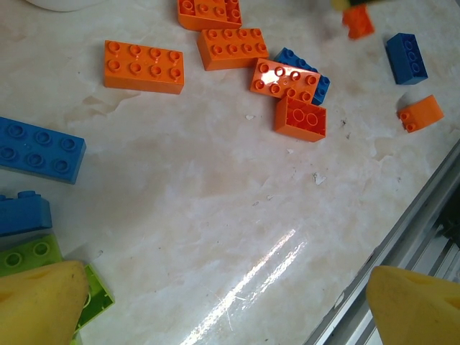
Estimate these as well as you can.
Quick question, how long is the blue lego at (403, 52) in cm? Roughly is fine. 7
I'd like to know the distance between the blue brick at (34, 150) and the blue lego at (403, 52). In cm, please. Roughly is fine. 42
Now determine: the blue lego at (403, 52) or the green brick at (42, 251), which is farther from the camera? blue lego
